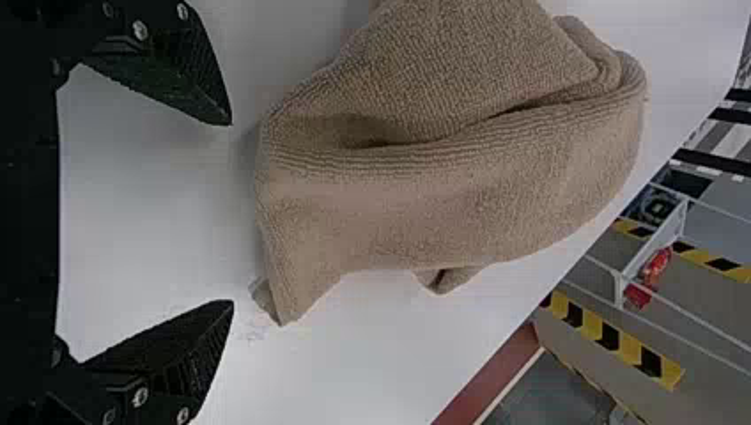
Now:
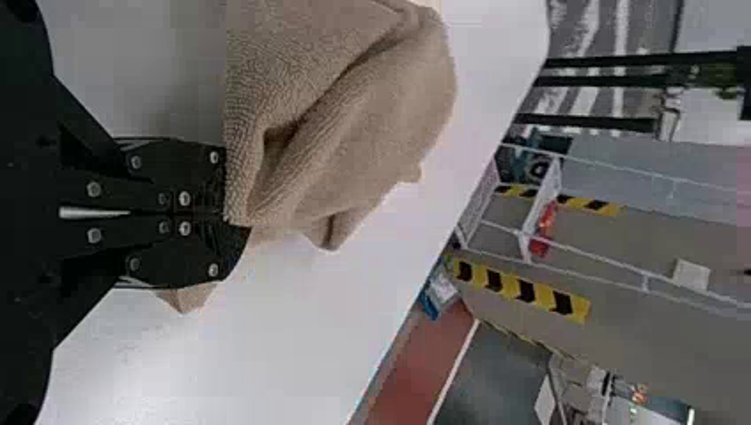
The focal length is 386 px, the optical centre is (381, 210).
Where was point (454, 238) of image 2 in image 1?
hidden
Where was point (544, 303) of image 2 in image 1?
[628, 356]
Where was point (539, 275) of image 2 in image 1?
[629, 324]
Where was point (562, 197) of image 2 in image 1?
[679, 245]
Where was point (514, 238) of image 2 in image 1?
[611, 278]
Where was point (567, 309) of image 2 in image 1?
[655, 371]
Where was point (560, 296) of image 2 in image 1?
[649, 354]
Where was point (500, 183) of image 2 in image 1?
hidden
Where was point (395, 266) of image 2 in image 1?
[493, 311]
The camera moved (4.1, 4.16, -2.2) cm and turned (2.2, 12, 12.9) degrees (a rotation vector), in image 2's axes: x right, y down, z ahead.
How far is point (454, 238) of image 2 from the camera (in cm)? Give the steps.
Same point in image 1: hidden, so can't triangulate
Depth by eye ≈ 239.6 cm
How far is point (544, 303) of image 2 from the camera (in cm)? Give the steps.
Same point in image 1: (628, 356)
Lens distortion: small
Corrected for the turn = (628, 356) rotated by (-2.2, -12, -12.9) degrees = (553, 311)
Parallax in x = 553 - 544 = 9 px, too small to triangulate
Depth by eye ≈ 204.4 cm
